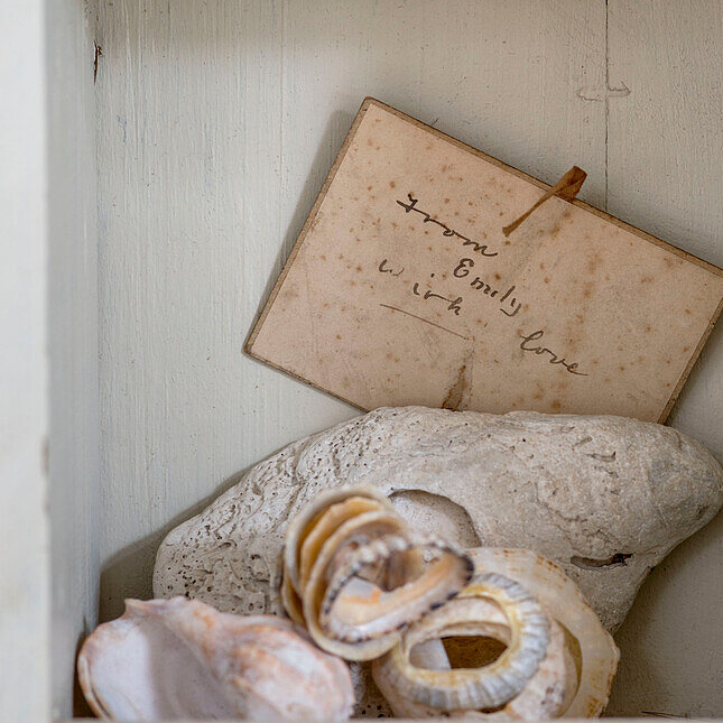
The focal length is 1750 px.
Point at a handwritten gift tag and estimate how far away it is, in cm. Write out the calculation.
Position in the image: (480, 288)
Edges: (295, 251), (706, 333)
Size in pixels = √((706 - 295)² + (333 - 251)²) = 419 px
True size ≈ 10.3 cm
Distance from the camera = focal length · true size / size in pixels = 1750 · 10.3 / 419 = 43.0 cm
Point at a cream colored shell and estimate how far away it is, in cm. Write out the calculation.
Position in the image: (209, 668)
Edges: (77, 658), (349, 680)
Size in pixels = √((349 - 77)² + (680 - 658)²) = 273 px
True size ≈ 5.9 cm
Distance from the camera = focal length · true size / size in pixels = 1750 · 5.9 / 273 = 37.8 cm
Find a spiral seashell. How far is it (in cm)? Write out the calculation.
Position in the image: (475, 619)
Edges: (373, 663), (611, 638)
Size in pixels = √((611 - 373)² + (663 - 638)²) = 239 px
True size ≈ 5.2 cm
Distance from the camera = focal length · true size / size in pixels = 1750 · 5.2 / 239 = 38.1 cm
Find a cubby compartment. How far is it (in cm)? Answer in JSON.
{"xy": [461, 51], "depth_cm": 43.5}
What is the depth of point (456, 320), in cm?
43.2
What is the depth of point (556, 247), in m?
0.43
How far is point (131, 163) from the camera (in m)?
0.43
